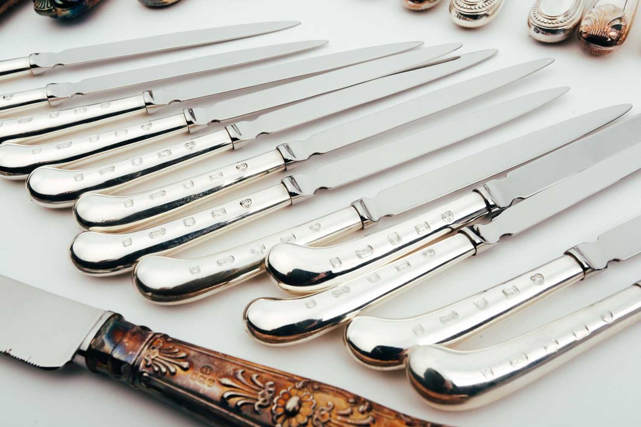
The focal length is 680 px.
<question>What's the span of the silver knife handle near (454,316) along its longest direction?
a: 2.4 cm
b: 16.3 cm
c: 4.6 cm
d: 8.7 cm</question>
<answer>d</answer>
<question>Depth to the silver knife handle near (454,316), please.
a: 37.5 cm
b: 24.0 cm</question>
<answer>b</answer>
